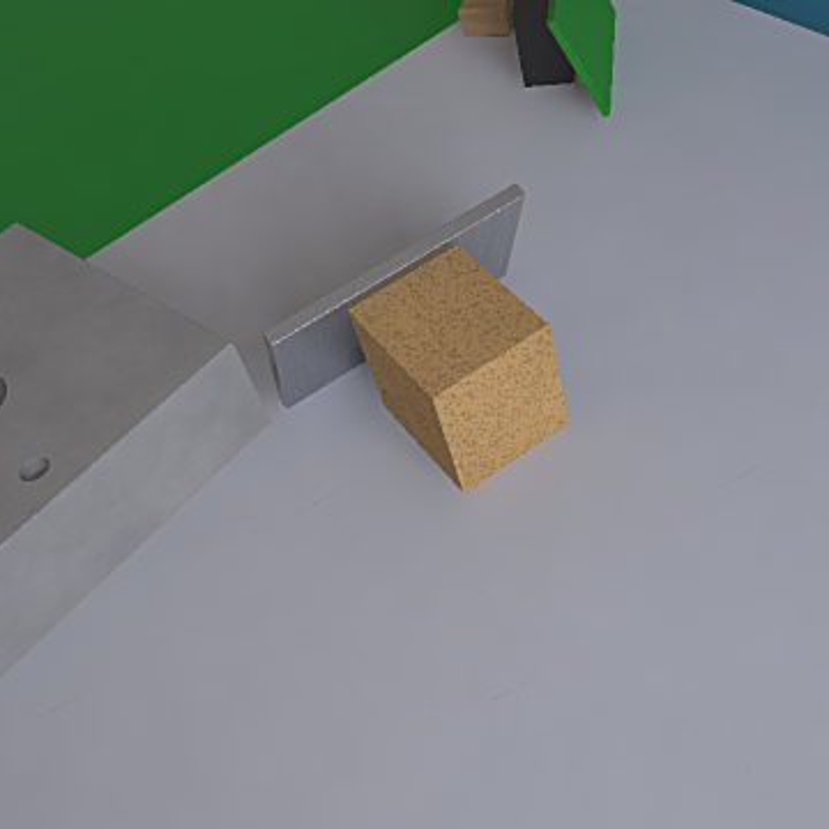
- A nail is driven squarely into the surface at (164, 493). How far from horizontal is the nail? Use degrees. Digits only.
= 0
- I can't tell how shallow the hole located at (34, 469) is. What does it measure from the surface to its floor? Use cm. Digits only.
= 1
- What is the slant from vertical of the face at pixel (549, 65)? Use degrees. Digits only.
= 0
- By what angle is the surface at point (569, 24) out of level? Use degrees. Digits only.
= 69
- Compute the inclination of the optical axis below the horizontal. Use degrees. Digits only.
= 48
